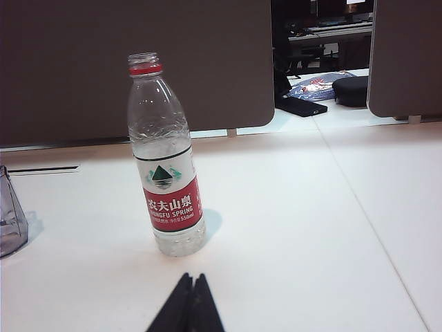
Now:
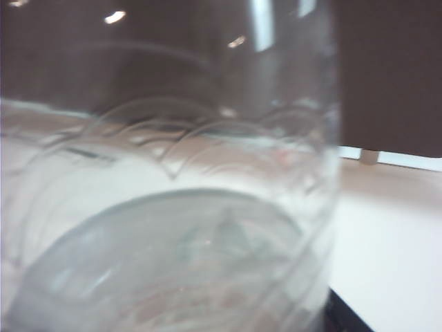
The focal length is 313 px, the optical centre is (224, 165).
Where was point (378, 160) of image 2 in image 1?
[237, 133]
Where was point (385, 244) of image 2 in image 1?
[237, 168]
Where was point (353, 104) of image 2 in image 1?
[215, 105]
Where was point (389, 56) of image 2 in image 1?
[225, 78]
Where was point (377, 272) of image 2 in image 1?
[233, 177]
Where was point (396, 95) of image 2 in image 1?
[234, 97]
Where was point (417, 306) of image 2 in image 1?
[248, 183]
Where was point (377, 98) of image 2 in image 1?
[226, 100]
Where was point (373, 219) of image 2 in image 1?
[233, 160]
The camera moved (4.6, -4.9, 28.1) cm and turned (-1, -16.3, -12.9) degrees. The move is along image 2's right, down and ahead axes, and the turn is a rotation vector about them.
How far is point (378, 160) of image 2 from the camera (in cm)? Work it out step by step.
Match in image 1: (237, 133)
Lens distortion: small
With the camera's turn undone = (237, 133) rotated by (1, 16.3, 12.9) degrees = (337, 140)
Disparity in x = 337 - 378 = -41 px
Pixels from centre = 337 - 224 = 113 px
Depth = (focal length * move right - pixels from centre * move ahead) / disparity = (313 * 4.6 - 113 * 28.1) / (-41) = (1439.8 - 3175.3) / (-41) = -1735.5 / (-41) = 42.3 cm
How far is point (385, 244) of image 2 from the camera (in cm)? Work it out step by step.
Match in image 1: (237, 168)
Lens distortion: small
With the camera's turn undone = (237, 168) rotated by (1, 16.3, 12.9) degrees = (329, 176)
Disparity in y = 176 - 244 = -68 px
Pixels from centre = 176 - 165 = 11 px
Depth = (focal length * move down - pixels from centre * move ahead) / disparity = (313 * (-4.9) - 11 * 28.1) / (-68) = (-1533.7 - 309.1) / (-68) = -1842.8 / (-68) = 27.1 cm
